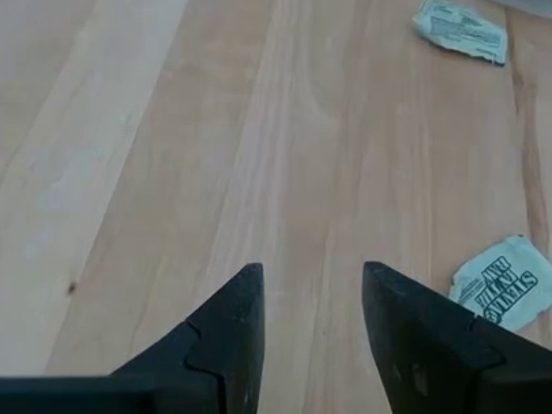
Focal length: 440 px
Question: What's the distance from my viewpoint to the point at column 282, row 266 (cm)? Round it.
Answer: It's 18 cm away.

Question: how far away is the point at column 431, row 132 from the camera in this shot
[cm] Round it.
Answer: 22 cm, roughly.

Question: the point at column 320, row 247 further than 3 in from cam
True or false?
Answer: True.

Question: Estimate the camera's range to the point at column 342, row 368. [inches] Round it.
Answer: 7 in, roughly.

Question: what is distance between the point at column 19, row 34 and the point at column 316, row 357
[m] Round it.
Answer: Estimated: 0.21 m.

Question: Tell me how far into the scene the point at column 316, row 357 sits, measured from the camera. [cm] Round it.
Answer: Approximately 17 cm.

